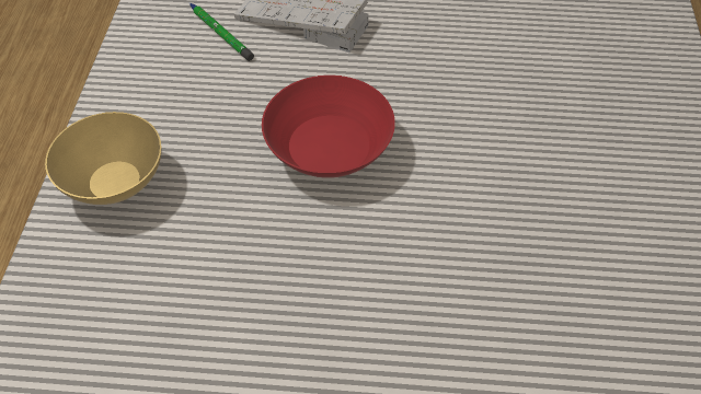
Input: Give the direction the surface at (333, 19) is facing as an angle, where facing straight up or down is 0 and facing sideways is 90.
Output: 11°.
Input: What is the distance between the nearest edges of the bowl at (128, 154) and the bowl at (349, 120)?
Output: 96 mm.
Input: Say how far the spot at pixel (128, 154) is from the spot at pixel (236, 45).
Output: 189 mm.
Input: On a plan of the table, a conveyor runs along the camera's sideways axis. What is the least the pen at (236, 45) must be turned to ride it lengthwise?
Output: 50°.
